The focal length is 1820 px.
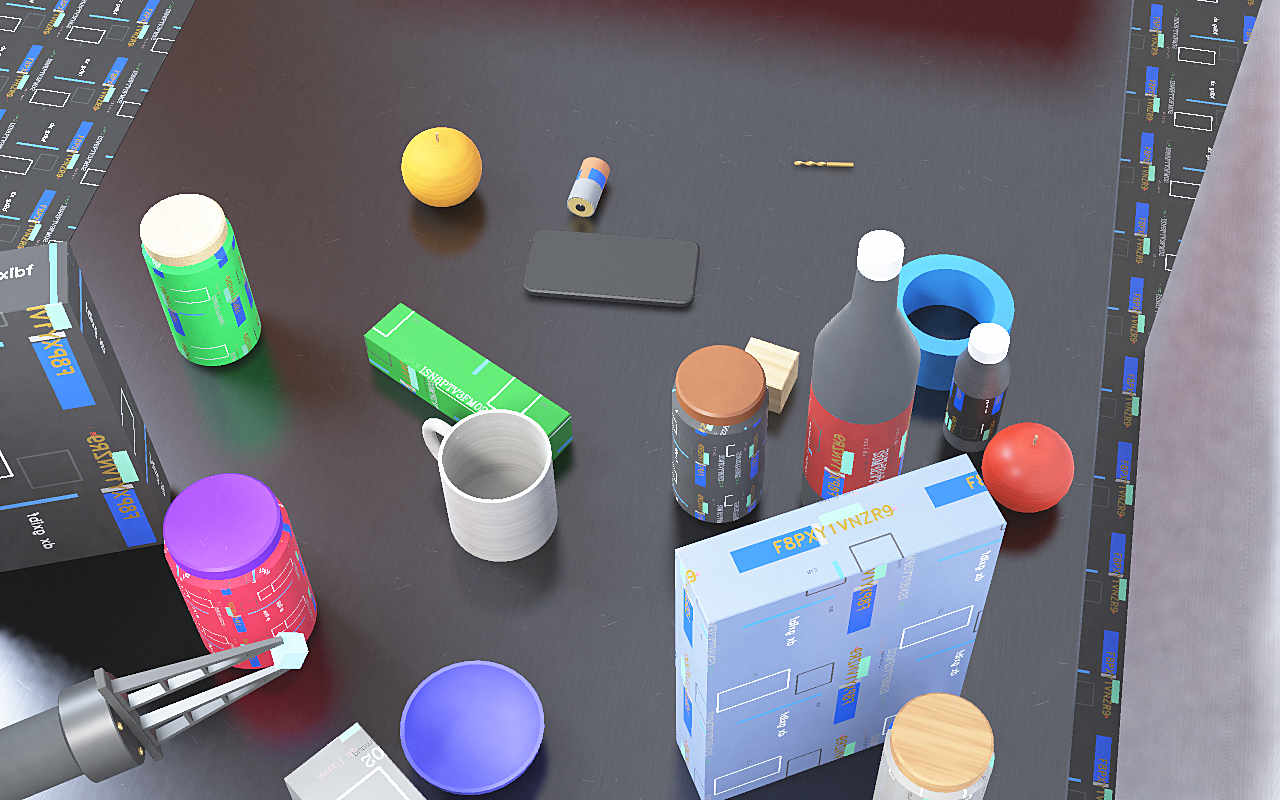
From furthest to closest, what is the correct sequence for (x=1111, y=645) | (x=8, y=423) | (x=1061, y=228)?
(x=1111, y=645), (x=1061, y=228), (x=8, y=423)

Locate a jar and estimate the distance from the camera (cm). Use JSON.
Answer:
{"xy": [719, 433], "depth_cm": 133.3}

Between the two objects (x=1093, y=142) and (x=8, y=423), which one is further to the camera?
(x=1093, y=142)

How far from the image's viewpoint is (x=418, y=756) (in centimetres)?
130.8

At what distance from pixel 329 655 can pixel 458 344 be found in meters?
0.282

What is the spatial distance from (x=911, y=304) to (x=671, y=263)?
0.210 meters

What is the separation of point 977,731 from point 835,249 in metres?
0.548

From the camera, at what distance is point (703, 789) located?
1278 millimetres

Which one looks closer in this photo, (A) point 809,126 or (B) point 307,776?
(B) point 307,776

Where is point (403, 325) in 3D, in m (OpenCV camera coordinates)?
(-0.197, -0.062, 1.512)

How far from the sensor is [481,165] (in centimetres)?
162.5

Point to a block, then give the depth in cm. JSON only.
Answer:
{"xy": [290, 651], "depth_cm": 117.9}

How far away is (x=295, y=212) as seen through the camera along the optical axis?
1640 mm

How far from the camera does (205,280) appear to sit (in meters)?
1.447

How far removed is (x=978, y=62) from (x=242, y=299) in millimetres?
733

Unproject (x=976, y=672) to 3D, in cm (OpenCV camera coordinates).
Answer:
(25.1, 20.3, 135.7)

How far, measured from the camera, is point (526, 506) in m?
1.371

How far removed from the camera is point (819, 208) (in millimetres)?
1631

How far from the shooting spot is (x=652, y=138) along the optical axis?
1.686 meters
